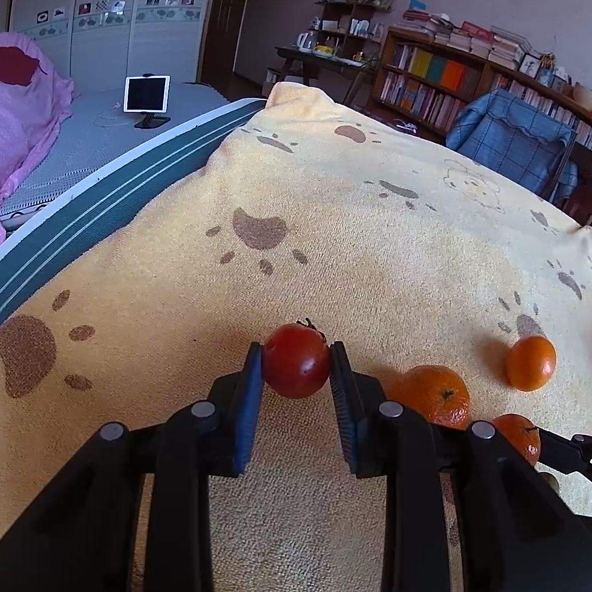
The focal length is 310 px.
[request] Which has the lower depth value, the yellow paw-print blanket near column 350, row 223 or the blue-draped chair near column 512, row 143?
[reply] the yellow paw-print blanket
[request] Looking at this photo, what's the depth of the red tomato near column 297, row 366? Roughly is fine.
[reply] about 11 centimetres
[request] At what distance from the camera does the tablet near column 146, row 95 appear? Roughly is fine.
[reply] about 106 centimetres
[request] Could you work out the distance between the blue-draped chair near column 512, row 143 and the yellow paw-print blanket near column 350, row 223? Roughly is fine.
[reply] about 131 centimetres
